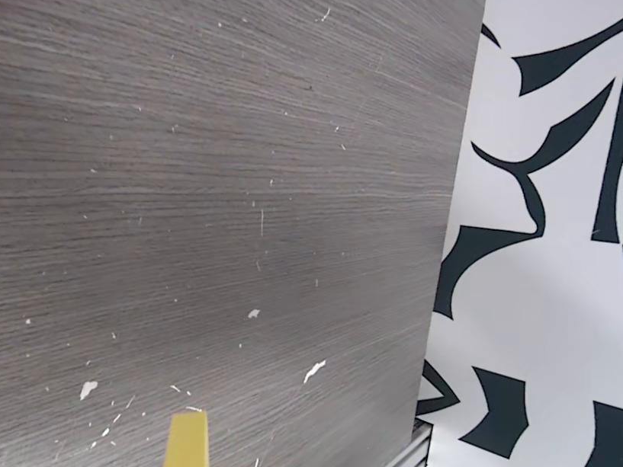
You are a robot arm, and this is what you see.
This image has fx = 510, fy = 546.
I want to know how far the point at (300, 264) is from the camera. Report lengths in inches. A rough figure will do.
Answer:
Approx. 15 in
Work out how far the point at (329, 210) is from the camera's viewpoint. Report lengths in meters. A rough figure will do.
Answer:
Approx. 0.41 m
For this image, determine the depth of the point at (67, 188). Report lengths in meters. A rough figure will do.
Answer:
Approx. 0.20 m
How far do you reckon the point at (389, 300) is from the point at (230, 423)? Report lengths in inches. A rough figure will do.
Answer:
Approx. 10 in
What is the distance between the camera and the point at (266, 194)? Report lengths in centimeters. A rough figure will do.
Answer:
Approx. 33 cm
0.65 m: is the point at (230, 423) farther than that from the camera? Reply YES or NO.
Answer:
NO
